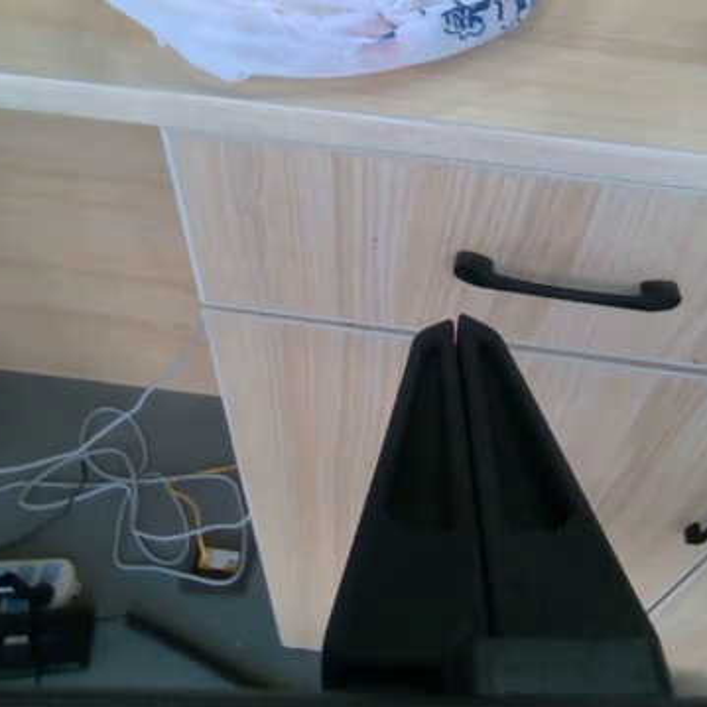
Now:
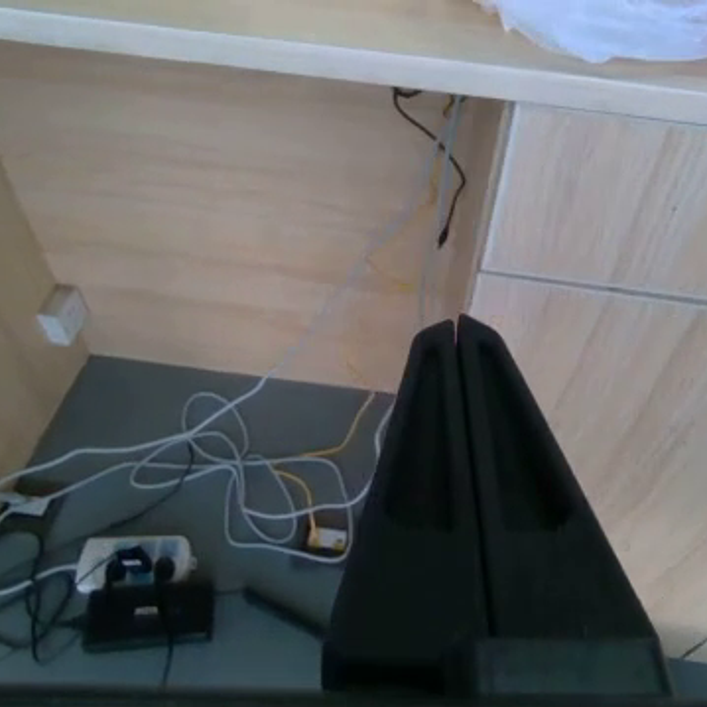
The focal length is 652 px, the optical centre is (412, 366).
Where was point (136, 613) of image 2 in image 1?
[6, 643]
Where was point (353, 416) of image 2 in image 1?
hidden
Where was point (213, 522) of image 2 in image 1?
[101, 544]
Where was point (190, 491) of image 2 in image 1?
[79, 511]
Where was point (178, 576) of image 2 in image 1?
[57, 601]
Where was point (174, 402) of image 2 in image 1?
[75, 418]
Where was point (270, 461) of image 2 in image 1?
[168, 479]
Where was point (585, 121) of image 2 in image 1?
[242, 145]
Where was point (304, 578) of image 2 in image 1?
[192, 601]
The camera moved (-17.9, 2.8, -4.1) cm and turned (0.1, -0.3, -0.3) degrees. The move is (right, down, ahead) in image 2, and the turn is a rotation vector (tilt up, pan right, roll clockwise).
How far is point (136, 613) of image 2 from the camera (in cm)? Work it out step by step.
Same point in image 1: (6, 643)
Lens distortion: small
With the camera's turn undone = (6, 643) rotated by (-0.1, 0.3, 0.3) degrees = (9, 641)
Parallax in x = 9 - 136 = -127 px
Pixels from centre = 9 - 412 = -403 px
Depth = (focal length * move right - pixels from centre * move ahead) / parallax = (652 * (-17.9) - (-403) * (-4.1)) / (-127) = (-11670.8 - 1652.3) / (-127) = -13323.1 / (-127) = 104.9 cm
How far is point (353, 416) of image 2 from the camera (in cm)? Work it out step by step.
Same point in image 1: hidden, so can't triangulate
Depth ≈ 133.3 cm
